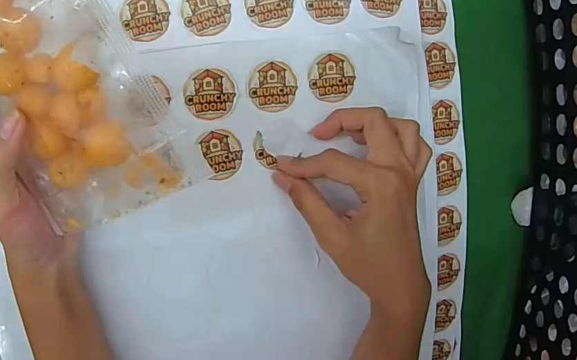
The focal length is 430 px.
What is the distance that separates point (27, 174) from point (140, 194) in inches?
2.44

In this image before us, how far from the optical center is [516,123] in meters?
0.307

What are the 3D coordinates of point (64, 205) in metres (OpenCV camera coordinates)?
(-0.103, 0.016, 0.179)

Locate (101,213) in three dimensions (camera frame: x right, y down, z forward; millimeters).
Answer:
(-85, 18, 183)

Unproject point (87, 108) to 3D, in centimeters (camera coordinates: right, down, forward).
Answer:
(-8.1, -2.7, 15.6)

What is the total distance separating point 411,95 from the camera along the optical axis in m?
0.274

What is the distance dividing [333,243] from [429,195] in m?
0.092

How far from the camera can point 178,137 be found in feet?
0.831

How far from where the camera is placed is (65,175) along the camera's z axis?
0.554ft

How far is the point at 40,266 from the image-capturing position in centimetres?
19.4

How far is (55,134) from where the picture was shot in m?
0.158

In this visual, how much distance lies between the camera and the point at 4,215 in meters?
0.162

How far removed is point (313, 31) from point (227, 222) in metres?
0.133

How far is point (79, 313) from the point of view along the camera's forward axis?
22.8 cm

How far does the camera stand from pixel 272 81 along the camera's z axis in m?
0.256
